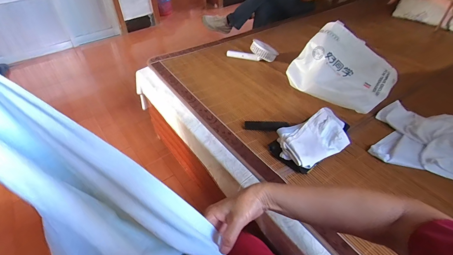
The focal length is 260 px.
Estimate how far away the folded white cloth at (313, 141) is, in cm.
77.5
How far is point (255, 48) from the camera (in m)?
1.20
